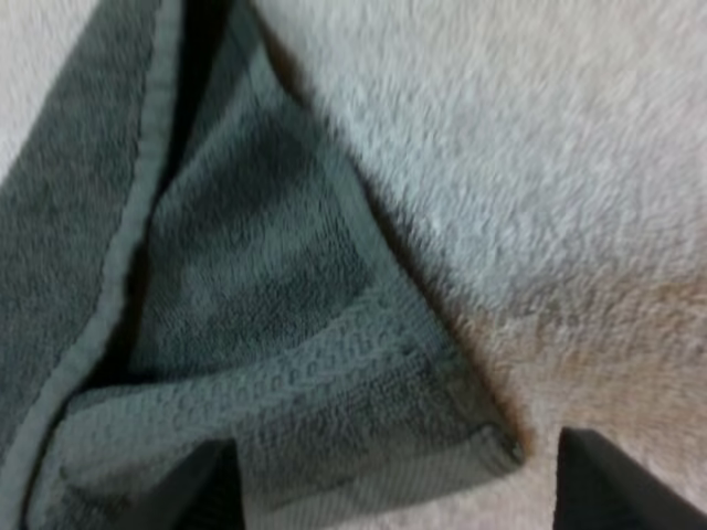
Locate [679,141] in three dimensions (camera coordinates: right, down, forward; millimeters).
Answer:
(84, -35, 178)

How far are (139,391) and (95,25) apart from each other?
137 mm

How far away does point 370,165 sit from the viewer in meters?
0.22

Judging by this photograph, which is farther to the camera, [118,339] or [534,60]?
[118,339]

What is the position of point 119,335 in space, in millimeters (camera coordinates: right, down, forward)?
(-93, 23, 261)

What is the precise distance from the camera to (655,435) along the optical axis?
18.5cm

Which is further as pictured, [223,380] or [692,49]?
[223,380]

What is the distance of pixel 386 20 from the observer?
0.21 m

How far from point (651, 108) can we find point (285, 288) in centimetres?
12.0

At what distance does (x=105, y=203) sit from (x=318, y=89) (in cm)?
9.4

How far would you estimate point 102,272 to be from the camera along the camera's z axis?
257mm

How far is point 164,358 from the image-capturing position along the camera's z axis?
9.96 inches

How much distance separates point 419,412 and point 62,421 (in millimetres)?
159

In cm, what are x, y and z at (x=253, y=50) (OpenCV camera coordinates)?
(-3.6, -7.4, 22.2)

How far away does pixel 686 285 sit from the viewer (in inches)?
7.07

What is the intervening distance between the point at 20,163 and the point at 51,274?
4.8cm

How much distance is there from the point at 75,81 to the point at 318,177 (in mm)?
111

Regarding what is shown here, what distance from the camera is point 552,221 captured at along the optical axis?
0.637 feet

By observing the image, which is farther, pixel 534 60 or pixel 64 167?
pixel 64 167

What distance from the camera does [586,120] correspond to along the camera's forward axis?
0.19 metres

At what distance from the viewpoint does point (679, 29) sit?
0.18 metres
